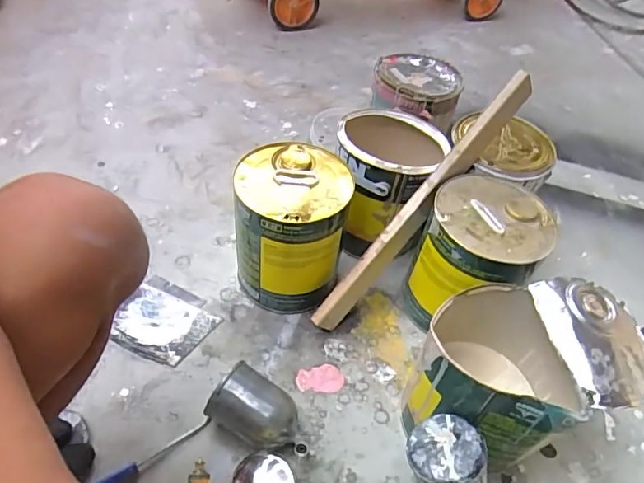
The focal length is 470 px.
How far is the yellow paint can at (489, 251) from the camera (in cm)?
70.0
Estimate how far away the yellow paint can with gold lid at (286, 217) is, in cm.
70.9
